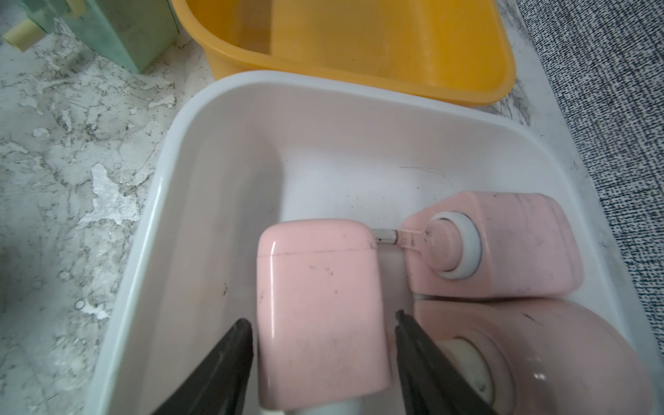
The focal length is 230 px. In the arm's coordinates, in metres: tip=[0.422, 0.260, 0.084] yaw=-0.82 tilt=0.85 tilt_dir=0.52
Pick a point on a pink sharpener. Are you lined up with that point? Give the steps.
Pink sharpener: at (323, 359)
Spot straight below the gripper: (324, 333)
Offset right in the image ≈ -0.003 m
Offset up in the image ≈ -0.007 m
Image right, in the arm's axes = (cos(yaw), sin(yaw)) = (cos(-0.82), sin(-0.82)) = (0.682, -0.731)
Image up, in the arm's axes = (-sin(yaw), cos(yaw)) = (0.731, 0.682)
Move = offset right × image right + offset up × image up = -0.003 × (0.682, -0.731) + (-0.007) × (0.731, 0.682) = (-0.007, -0.003) m
New position = tip + move = (0.422, 0.260) + (-0.007, -0.003) = (0.415, 0.257) m
Length of the move = √((-0.007)² + (-0.003)²) = 0.008 m
Lined up (within 0.02 m)? 0.008 < 0.02, so yes
